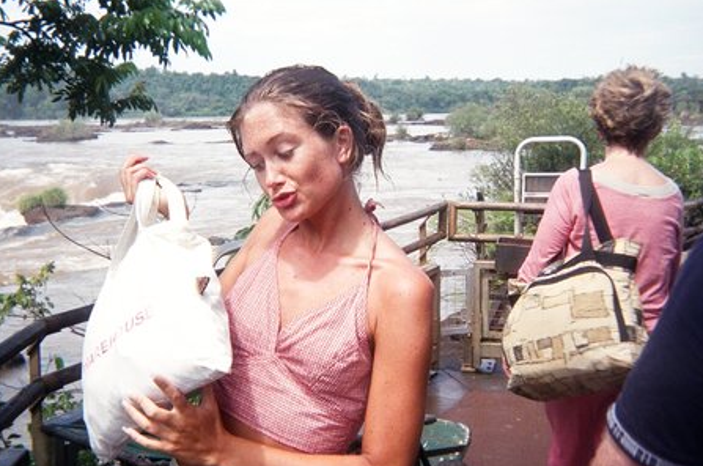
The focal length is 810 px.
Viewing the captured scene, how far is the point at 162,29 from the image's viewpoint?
195 inches

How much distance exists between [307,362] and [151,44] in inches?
161

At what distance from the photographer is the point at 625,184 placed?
8.25ft

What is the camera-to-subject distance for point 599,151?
65.7 feet

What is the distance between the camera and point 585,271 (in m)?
2.23

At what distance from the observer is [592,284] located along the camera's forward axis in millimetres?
2177

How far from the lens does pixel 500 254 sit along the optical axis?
4981 millimetres

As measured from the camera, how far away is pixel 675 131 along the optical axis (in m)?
17.0

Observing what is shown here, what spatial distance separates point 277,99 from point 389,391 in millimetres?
549

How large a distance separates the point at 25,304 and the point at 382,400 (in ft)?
13.8

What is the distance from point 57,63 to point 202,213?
2267 cm

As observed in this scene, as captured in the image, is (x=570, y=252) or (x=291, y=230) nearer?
(x=291, y=230)

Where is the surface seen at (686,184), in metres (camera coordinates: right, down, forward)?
(5.92, -0.85, 14.65)

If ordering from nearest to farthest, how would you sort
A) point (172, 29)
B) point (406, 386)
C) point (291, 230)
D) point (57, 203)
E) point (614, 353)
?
point (406, 386) → point (291, 230) → point (614, 353) → point (172, 29) → point (57, 203)

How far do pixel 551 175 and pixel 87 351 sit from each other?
6898mm

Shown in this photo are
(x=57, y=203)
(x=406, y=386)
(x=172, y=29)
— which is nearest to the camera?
(x=406, y=386)

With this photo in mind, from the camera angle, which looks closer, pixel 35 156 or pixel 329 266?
pixel 329 266

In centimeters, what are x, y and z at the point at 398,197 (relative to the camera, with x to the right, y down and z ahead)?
(202, -152, 3495)

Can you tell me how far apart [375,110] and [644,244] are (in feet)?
3.90

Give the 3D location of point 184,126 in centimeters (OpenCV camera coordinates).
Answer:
(-1271, -809, 6095)

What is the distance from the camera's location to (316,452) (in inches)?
55.4

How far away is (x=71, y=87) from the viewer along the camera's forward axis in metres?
4.95

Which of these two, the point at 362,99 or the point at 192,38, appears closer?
the point at 362,99
